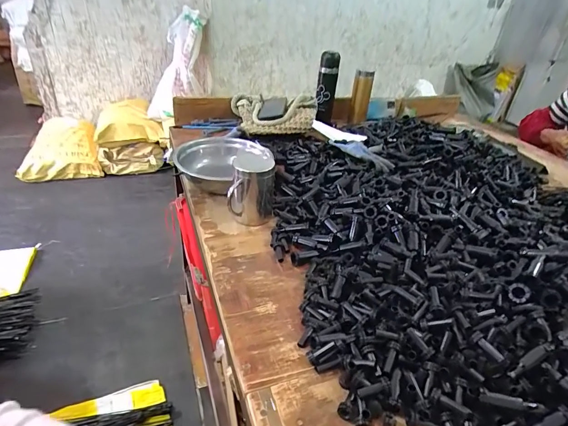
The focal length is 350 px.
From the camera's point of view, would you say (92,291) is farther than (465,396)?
Yes

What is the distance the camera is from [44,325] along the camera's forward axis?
1.25 meters

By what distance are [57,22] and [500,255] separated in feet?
8.56

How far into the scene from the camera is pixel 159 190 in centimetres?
211.7

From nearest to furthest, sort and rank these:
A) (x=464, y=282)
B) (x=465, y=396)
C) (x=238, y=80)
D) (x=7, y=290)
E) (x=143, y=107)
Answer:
1. (x=465, y=396)
2. (x=464, y=282)
3. (x=7, y=290)
4. (x=143, y=107)
5. (x=238, y=80)

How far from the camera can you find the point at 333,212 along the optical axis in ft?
2.22

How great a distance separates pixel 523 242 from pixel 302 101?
706 mm

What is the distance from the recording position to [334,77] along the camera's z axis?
1.11 m

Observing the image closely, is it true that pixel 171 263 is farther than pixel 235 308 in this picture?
Yes

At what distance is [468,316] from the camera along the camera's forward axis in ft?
1.44

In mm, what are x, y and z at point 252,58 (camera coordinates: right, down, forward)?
(-214, -1046, 2377)

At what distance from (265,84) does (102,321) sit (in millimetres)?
2034

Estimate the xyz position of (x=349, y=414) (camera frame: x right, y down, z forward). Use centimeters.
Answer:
(7.2, 22.1, 38.6)

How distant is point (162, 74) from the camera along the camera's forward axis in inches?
89.37

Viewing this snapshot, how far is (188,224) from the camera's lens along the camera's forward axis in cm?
115.0

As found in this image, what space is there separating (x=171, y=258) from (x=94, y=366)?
0.53 metres

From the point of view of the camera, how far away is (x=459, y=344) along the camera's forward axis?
430mm

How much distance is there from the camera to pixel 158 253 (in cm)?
162.4

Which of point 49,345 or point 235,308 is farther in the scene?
point 49,345

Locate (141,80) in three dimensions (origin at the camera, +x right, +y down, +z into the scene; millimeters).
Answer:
(-1034, -962, 2545)

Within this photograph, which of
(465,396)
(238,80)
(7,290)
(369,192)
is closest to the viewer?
(465,396)

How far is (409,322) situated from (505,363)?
0.363 ft

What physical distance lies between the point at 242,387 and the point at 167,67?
2.18 metres
